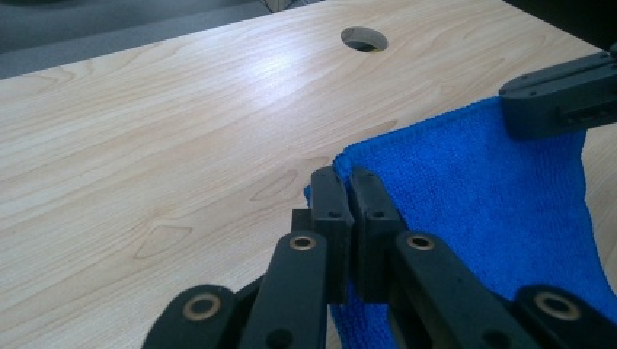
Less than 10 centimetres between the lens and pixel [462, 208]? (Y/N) N
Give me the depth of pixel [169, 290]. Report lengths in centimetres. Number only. 15.7
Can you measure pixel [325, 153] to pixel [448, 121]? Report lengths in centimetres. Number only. 10.9
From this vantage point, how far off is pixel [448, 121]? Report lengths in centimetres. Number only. 12.3
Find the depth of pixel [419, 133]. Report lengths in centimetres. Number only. 11.8
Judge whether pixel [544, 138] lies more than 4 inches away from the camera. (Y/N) Y
